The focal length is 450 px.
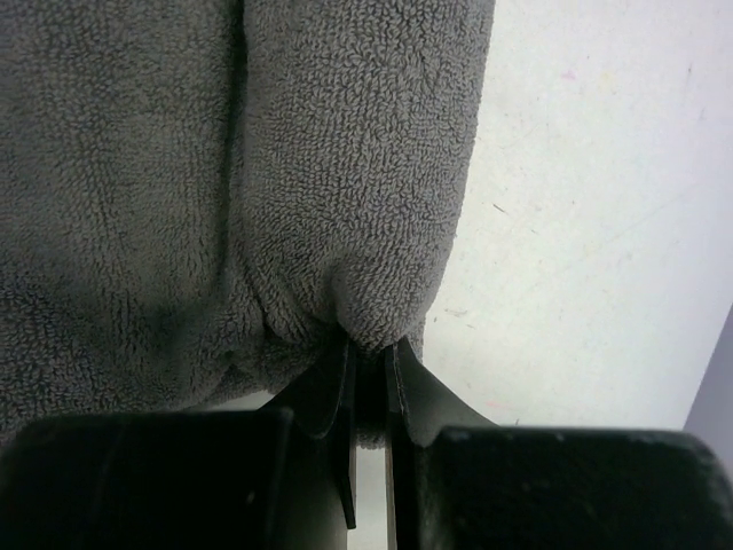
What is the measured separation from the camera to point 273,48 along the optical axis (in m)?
0.115

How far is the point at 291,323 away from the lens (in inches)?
5.18

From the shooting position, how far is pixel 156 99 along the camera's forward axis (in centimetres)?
10.9

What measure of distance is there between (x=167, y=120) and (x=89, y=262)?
0.040m

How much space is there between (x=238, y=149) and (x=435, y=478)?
0.113 meters

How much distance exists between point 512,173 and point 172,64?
0.570 feet

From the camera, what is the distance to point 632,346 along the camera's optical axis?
14.33 inches

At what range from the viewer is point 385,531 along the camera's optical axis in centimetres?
24.0

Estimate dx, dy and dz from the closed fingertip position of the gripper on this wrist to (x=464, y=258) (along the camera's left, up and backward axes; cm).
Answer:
(-4.6, 3.0, -7.9)

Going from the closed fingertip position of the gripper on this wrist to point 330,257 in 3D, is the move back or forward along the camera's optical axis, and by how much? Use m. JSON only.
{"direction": "back", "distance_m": 0.028}

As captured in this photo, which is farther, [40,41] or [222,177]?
[222,177]

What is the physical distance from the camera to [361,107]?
11.5 cm

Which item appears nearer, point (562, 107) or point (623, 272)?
point (562, 107)

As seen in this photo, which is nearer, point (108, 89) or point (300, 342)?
point (108, 89)

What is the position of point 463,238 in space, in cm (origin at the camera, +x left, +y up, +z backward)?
(-4.4, 2.2, -22.5)

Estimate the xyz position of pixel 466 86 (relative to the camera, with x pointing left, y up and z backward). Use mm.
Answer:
(-26, 55, -126)

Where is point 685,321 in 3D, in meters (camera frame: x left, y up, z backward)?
(-0.290, -0.037, -0.417)

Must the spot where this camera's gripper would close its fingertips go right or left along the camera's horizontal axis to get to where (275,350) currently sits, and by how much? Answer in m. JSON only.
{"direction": "left", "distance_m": 0.029}

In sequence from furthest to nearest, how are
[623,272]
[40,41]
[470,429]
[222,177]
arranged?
[623,272]
[222,177]
[40,41]
[470,429]

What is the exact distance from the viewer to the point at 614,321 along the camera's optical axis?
0.337m

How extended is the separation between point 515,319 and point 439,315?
6.4cm

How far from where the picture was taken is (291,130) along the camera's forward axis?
11.6 centimetres

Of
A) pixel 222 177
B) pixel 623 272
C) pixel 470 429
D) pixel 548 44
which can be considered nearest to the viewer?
pixel 470 429

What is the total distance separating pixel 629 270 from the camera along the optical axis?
1.090 feet

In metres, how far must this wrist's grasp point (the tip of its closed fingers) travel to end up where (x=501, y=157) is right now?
0.129

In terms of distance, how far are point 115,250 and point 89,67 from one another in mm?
42

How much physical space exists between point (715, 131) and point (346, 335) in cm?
39.1
